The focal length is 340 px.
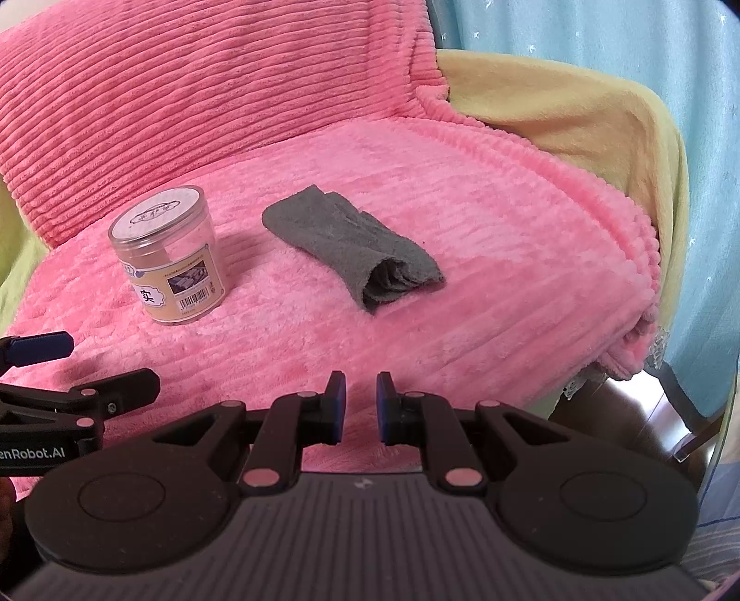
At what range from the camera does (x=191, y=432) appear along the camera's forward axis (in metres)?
0.073

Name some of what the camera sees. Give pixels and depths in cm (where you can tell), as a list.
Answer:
- grey cloth (356, 245)
- yellow cover (578, 107): 36.5 cm

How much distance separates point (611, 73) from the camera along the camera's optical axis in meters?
0.392

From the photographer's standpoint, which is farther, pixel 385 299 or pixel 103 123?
pixel 103 123

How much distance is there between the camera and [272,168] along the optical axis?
0.486 m

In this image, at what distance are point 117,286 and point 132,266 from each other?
0.447 ft

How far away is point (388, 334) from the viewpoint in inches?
8.59

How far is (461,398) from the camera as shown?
0.596ft

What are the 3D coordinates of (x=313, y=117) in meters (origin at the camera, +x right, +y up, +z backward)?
(-0.094, 0.339, -0.575)

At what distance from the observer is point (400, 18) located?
0.514 meters

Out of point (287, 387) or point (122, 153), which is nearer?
point (287, 387)

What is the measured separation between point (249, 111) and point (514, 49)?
52.3 cm

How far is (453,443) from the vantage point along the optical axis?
0.068 m

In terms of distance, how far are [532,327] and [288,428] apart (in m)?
0.182

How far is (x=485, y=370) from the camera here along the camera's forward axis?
0.626 ft

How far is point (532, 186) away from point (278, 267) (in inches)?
11.61

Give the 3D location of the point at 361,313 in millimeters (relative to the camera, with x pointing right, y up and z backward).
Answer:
(-2, -10, -236)

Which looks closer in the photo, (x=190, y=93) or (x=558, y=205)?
(x=558, y=205)
